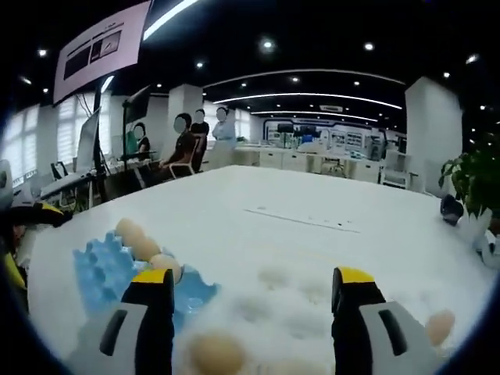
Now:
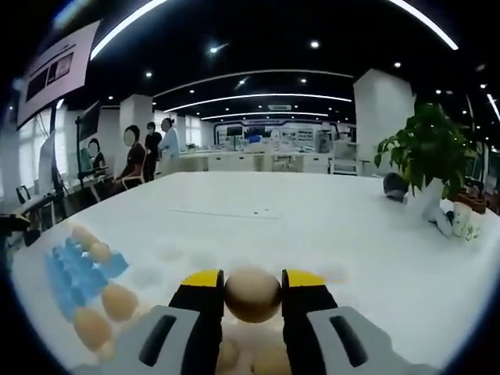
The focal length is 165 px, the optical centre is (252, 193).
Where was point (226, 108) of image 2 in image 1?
[278, 105]
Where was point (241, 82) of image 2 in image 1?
[295, 79]
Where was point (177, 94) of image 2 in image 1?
[229, 87]
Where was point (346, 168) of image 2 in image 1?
[396, 180]
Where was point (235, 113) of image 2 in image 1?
[286, 110]
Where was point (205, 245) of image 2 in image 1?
[298, 261]
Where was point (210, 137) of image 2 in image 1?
[259, 131]
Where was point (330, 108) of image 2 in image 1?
[380, 114]
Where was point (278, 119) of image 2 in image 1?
[328, 120]
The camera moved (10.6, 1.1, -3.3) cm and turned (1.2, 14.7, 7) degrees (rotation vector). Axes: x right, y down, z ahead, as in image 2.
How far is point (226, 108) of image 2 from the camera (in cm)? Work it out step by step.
In image 1: (278, 105)
Lens distortion: too large to triangulate
Depth ≈ 524.4 cm
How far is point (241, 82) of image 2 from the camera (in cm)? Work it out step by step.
In image 1: (295, 79)
Lens distortion: too large to triangulate
Depth ≈ 380.2 cm
